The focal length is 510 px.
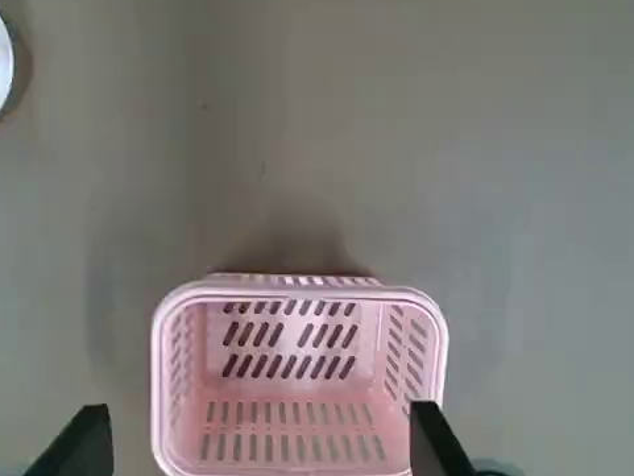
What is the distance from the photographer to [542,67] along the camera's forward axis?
60.4 cm

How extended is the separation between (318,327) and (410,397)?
5.53 inches

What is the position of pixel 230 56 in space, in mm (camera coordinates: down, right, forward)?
(-205, -98, 565)

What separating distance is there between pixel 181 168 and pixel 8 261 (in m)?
0.232

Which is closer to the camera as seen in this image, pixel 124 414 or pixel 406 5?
pixel 406 5

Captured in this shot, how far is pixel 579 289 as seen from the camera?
658 millimetres

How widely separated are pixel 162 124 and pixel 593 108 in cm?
51.0

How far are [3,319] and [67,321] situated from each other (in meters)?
0.076

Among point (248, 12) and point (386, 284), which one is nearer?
point (248, 12)

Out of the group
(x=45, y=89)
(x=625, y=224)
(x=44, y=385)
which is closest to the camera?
(x=45, y=89)

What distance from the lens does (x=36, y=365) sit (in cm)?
60.4

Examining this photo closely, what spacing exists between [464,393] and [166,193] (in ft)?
1.475

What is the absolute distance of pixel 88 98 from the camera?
55.7cm

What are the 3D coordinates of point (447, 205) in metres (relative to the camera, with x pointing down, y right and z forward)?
(-0.040, 0.156, 0.621)

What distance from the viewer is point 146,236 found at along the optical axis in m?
0.590

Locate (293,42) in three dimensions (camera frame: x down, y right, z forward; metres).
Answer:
(-0.220, -0.027, 0.569)

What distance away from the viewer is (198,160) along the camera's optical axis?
581 millimetres

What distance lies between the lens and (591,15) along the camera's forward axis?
59.9 cm

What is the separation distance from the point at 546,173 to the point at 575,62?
133mm

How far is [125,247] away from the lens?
59.0 cm

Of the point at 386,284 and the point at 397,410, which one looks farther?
the point at 386,284

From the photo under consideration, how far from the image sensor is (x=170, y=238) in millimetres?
594

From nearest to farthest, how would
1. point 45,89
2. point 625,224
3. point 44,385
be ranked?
point 45,89
point 44,385
point 625,224
